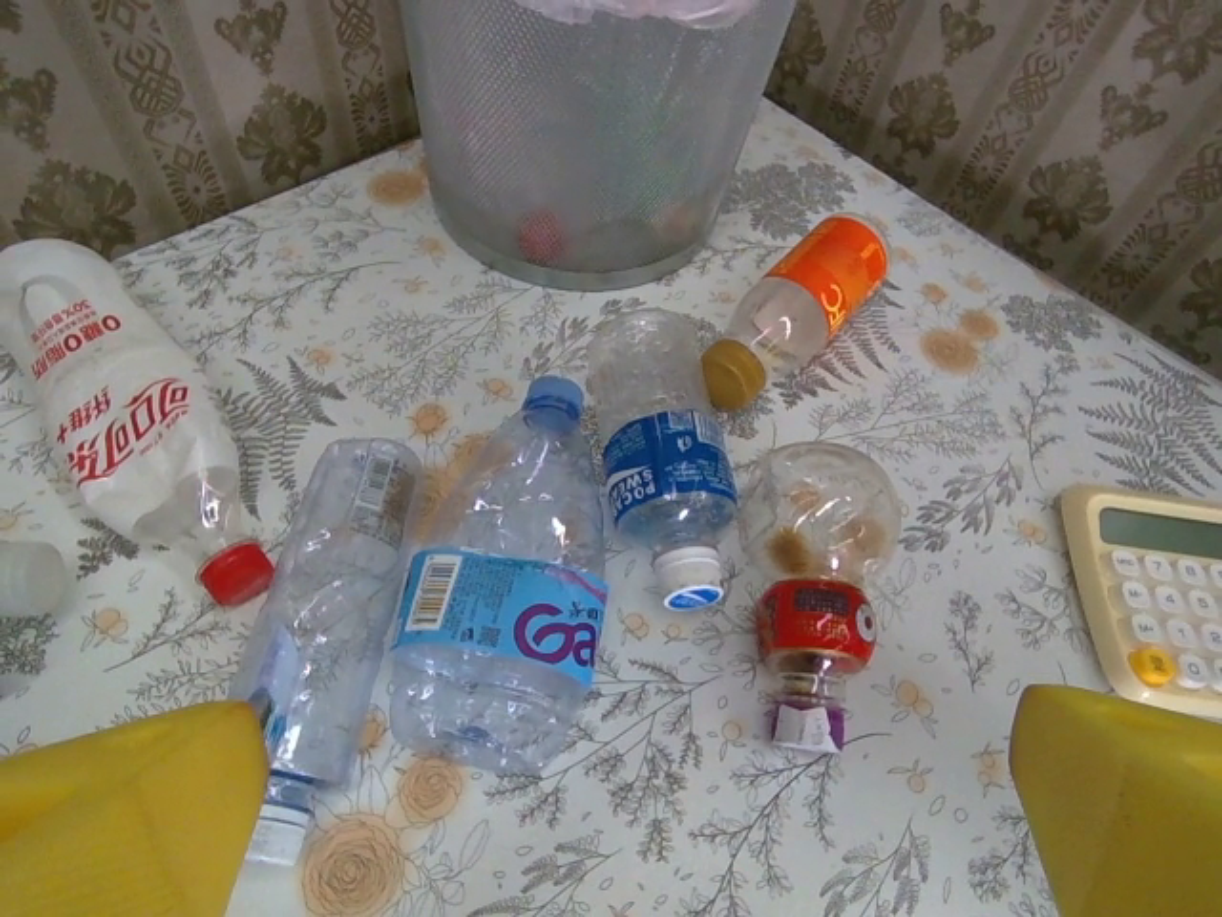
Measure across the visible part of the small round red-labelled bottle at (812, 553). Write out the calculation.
Real size ≈ 14.2 cm
Edges: (774, 743), (834, 445)
Size in pixels = √((834 − 774)² + (743 − 445)²) = 304 px
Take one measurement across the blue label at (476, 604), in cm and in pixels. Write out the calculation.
Real size ≈ 8.9 cm
Edges: (406, 590), (601, 631)
Size in pixels = √((601 − 406)² + (631 − 590)²) = 199 px
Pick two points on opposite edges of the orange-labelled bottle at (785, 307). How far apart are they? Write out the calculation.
Real size ≈ 5.6 cm
Edges: (760, 282), (825, 347)
Size in pixels = √((825 − 760)² + (347 − 282)²) = 92 px
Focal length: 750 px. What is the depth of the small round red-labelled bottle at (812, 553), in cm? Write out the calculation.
Depth = focal length × real size / size in pixels = 750 × 14.2 / 304 = 35.0 cm
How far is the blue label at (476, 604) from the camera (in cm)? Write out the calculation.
Depth = focal length × real size / size in pixels = 750 × 8.9 / 199 = 33.5 cm
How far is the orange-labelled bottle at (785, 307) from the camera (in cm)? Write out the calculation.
Depth = focal length × real size / size in pixels = 750 × 5.6 / 92 = 45.7 cm
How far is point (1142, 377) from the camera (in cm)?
52.1
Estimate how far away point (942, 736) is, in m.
0.36
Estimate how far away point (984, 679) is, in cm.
37.9
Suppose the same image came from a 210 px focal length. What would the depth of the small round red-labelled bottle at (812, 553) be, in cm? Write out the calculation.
Depth = focal length × real size / size in pixels = 210 × 14.2 / 304 = 9.8 cm
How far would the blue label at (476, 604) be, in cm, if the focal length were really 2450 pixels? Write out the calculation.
Depth = focal length × real size / size in pixels = 2450 × 8.9 / 199 = 109.6 cm
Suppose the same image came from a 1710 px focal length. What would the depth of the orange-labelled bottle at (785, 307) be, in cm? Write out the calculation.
Depth = focal length × real size / size in pixels = 1710 × 5.6 / 92 = 104.1 cm
